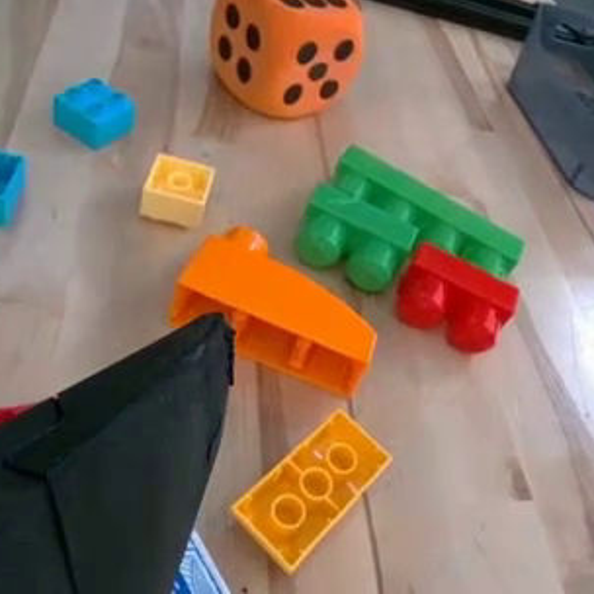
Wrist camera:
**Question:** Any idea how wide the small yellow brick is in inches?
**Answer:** approximately 1.3 in

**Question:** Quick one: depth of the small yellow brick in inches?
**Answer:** approximately 13.1 in

